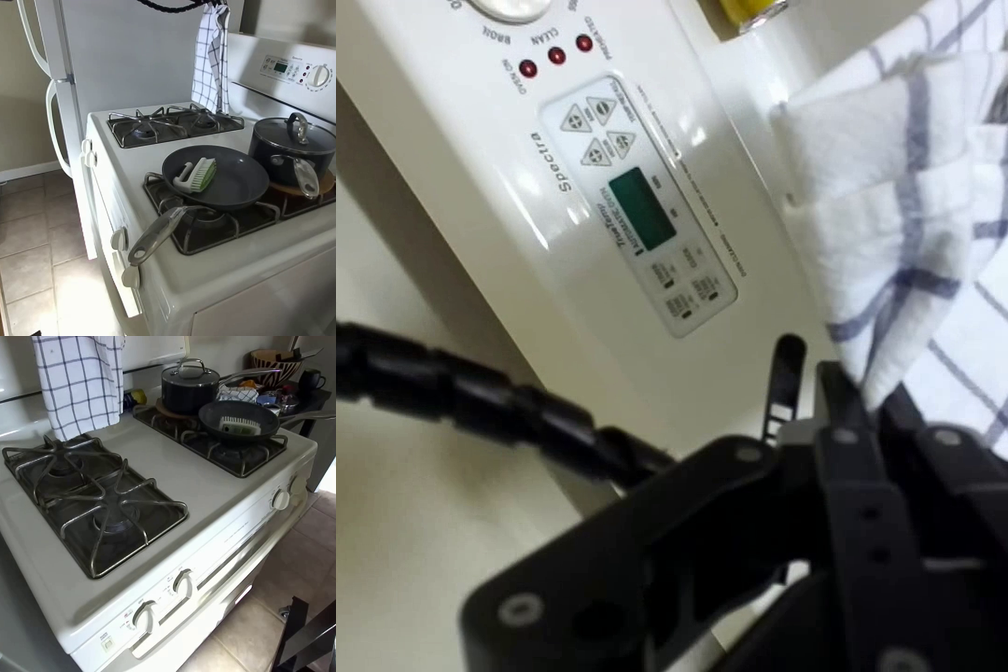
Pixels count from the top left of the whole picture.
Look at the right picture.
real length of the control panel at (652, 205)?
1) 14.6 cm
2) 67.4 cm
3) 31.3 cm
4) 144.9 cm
1
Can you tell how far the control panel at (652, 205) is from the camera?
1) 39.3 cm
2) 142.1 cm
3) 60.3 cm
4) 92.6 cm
1
